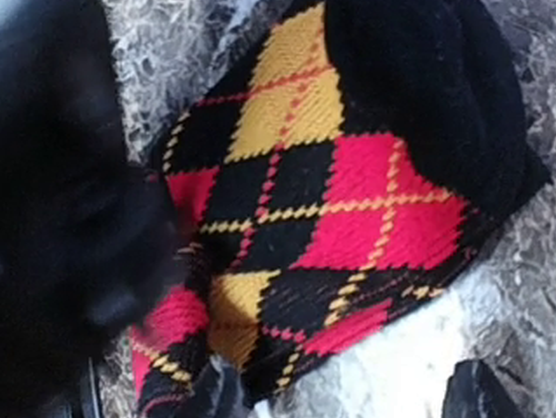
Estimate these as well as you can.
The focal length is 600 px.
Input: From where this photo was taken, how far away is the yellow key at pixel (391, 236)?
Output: Can't see any yellow key
